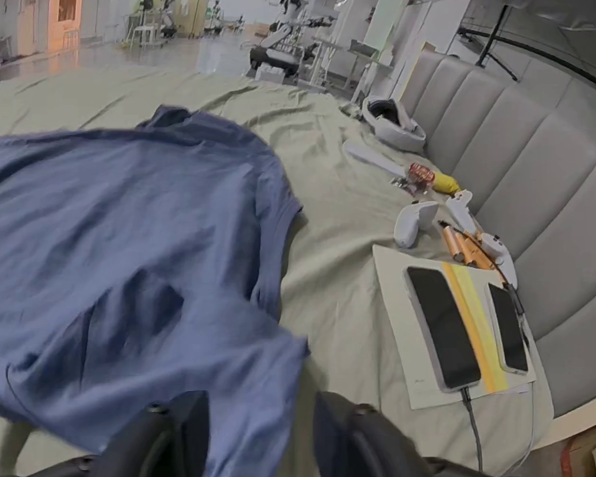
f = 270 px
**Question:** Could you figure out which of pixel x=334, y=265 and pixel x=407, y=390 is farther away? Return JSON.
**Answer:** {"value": "pixel x=334, y=265"}

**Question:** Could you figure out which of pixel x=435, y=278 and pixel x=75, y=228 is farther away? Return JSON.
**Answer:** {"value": "pixel x=435, y=278"}

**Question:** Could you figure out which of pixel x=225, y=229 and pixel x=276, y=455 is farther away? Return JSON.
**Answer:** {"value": "pixel x=225, y=229"}

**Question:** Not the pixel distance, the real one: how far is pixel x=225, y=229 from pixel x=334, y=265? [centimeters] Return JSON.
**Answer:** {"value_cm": 12.9}

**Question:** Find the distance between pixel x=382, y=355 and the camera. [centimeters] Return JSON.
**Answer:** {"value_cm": 24.6}

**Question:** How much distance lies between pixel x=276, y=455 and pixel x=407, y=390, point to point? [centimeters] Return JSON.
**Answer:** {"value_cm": 15.8}

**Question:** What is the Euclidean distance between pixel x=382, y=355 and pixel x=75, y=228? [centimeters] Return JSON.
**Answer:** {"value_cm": 34.8}

